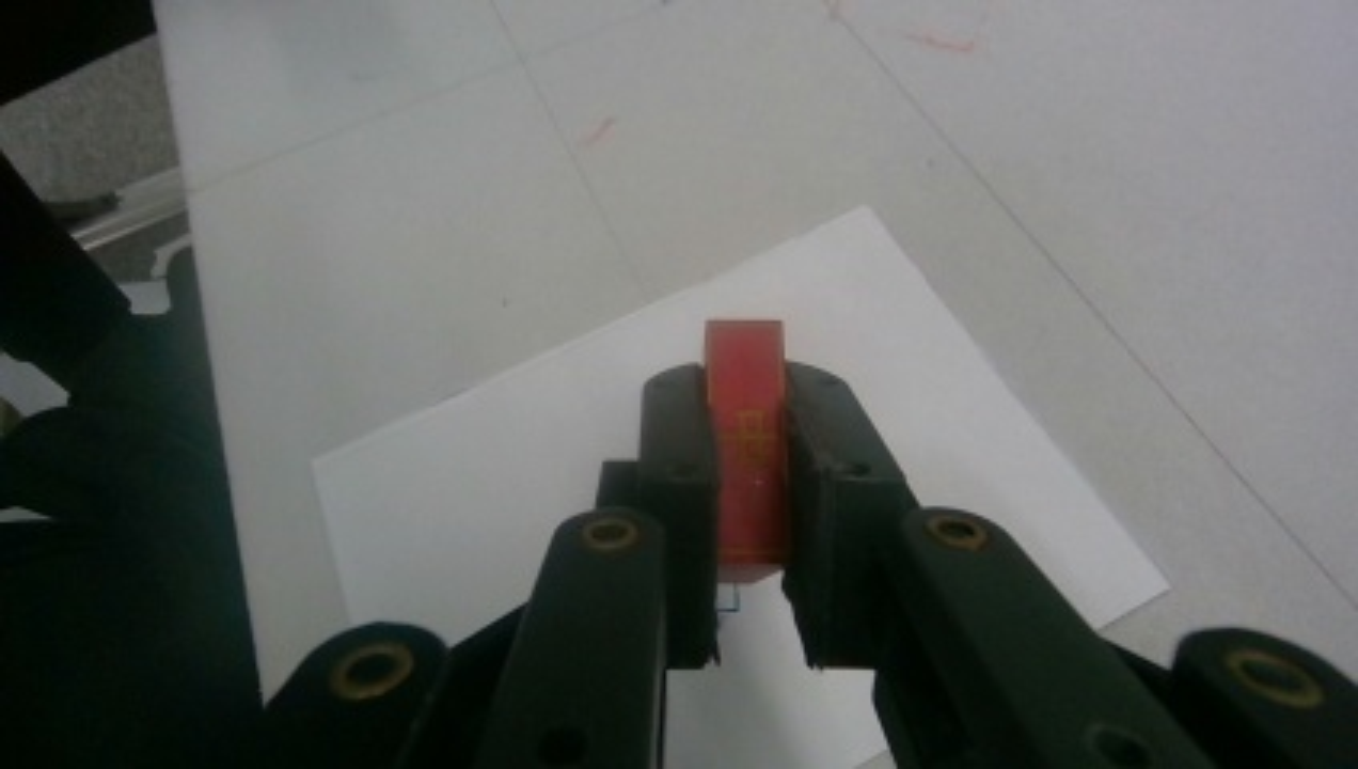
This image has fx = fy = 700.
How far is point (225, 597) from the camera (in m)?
0.181
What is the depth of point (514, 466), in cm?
15.7
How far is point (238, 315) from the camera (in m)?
0.181
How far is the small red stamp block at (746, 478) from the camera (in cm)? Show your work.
True size ≈ 3.7 cm
Edge pixels: (746, 322), (746, 575)
Size in pixels = 575 - 322 = 253 px
Depth = focal length * true size / size in pixels = 700 * 3.7 / 253 = 10.2 cm
